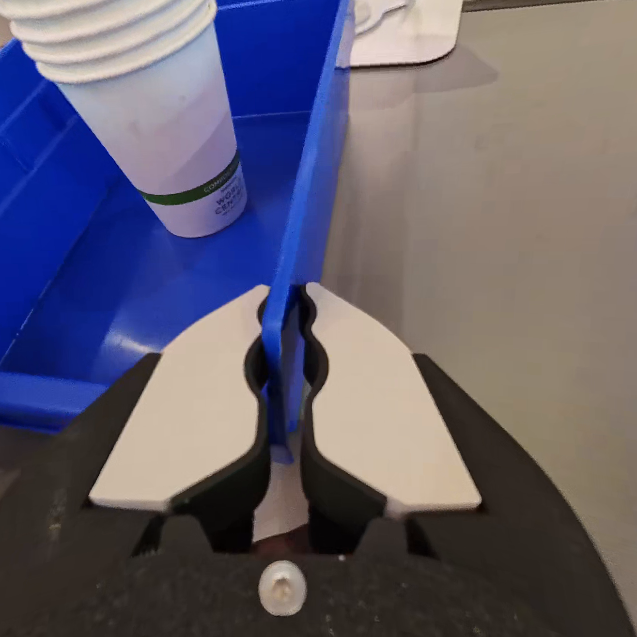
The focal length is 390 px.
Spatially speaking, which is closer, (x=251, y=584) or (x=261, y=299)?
(x=251, y=584)

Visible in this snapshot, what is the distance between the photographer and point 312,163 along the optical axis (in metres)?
0.136

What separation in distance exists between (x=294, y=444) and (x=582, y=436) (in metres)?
0.118

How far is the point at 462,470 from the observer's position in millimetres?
71

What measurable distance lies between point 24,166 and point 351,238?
211mm

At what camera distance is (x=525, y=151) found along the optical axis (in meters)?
0.265

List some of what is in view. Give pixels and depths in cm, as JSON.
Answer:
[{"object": "grey table", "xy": [527, 256], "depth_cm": 22.0}]

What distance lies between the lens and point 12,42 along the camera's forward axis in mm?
223

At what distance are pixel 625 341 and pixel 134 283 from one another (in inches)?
10.31

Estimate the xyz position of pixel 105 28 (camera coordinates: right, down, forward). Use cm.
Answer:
(-8.4, -11.4, 14.6)

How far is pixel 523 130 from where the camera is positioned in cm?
27.7

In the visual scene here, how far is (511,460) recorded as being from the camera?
73 mm

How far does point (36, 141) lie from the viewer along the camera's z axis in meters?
0.238

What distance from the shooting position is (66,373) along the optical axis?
0.209 m

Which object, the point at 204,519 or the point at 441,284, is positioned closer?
the point at 204,519

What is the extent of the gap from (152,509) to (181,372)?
0.032 metres

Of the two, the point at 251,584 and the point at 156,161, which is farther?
the point at 156,161

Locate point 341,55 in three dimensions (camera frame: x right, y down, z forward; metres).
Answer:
(0.009, -0.125, 0.187)
